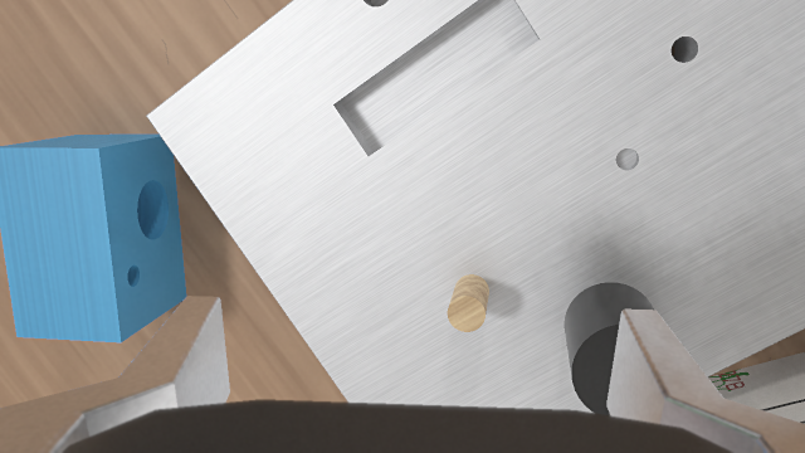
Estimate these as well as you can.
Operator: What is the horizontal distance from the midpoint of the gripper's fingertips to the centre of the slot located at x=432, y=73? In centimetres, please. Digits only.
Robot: 4.5
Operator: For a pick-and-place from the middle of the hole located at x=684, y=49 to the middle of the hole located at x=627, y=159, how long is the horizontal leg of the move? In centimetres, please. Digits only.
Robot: 3.8
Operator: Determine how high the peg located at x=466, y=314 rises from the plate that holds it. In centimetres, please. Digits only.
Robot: 2.4
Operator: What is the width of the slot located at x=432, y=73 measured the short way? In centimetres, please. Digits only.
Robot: 2.2
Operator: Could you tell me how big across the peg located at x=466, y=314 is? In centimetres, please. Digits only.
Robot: 1.2
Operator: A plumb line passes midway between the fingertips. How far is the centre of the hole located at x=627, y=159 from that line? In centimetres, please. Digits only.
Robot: 5.1
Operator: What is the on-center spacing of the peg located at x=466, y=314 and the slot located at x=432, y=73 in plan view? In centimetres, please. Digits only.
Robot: 7.7
